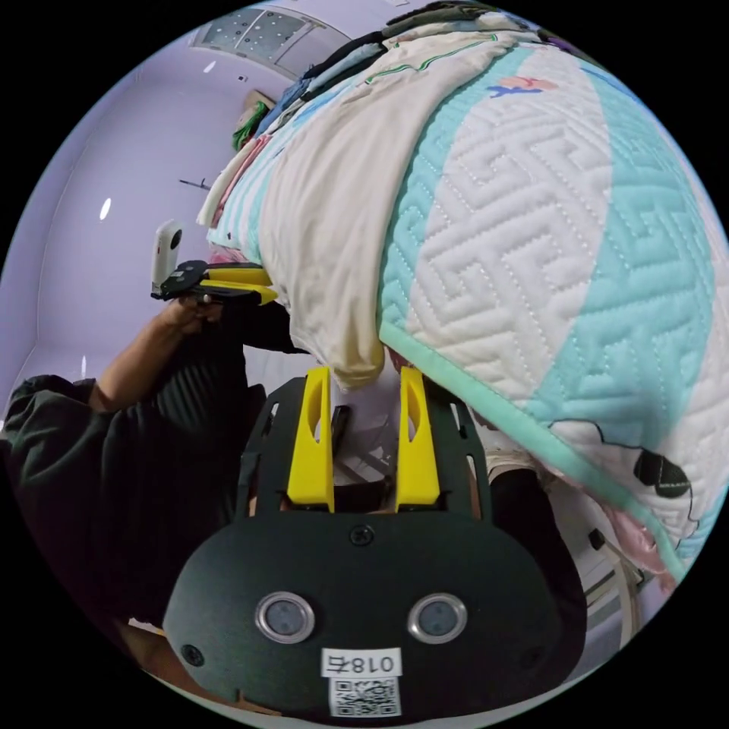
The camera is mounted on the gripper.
Relative to the camera, the shirt at (334, 228) sits at a depth of 135 millimetres.
The depth of the spot at pixel (314, 301) is 191 millimetres.
The camera sees the spot at pixel (450, 302) at a depth of 97 millimetres.
Seen from the camera, the spot at pixel (409, 235) lies at a depth of 101 millimetres.
In terms of distance to the camera, between the spot at pixel (348, 214) and the spot at pixel (414, 478) the larger belongs to the spot at pixel (348, 214).
Of the two, the spot at pixel (303, 320) and the spot at pixel (465, 307), the farther is the spot at pixel (303, 320).
